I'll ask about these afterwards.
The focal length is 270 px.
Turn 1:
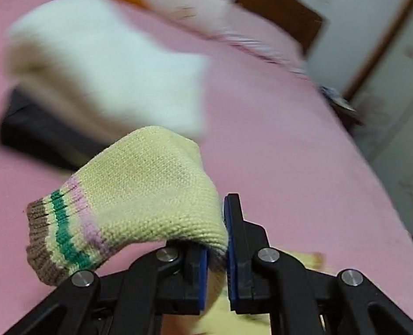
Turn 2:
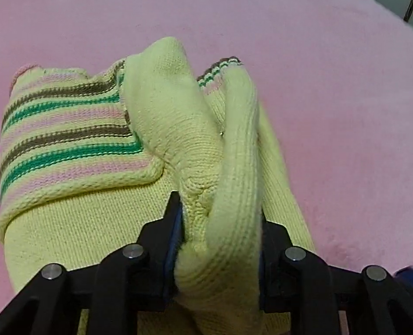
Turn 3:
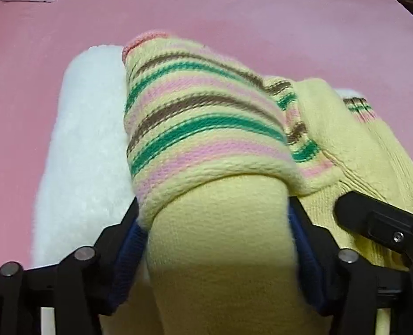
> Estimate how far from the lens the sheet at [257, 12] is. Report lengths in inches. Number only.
23.6
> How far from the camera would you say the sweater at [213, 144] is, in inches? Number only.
3.9
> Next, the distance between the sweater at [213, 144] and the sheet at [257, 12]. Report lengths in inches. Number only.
25.3
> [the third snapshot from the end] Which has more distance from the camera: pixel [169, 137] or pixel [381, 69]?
pixel [381, 69]
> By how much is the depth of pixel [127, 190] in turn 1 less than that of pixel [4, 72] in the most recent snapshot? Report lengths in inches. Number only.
13.1
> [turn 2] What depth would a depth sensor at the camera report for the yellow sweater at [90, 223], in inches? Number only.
4.4
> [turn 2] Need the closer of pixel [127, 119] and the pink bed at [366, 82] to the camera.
pixel [127, 119]
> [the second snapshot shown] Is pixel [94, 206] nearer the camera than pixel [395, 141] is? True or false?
True
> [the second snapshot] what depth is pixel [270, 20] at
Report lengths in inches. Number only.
12.4
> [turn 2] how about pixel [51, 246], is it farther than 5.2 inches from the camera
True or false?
False
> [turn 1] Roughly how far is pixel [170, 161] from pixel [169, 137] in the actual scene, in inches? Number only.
0.7
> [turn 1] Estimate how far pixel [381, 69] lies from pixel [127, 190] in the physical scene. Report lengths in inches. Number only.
90.6
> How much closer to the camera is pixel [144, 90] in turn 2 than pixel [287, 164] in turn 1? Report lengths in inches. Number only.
17.9
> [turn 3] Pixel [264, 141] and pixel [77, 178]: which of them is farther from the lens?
pixel [77, 178]
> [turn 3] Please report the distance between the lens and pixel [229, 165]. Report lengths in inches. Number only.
3.7
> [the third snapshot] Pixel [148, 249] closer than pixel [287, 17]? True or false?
True
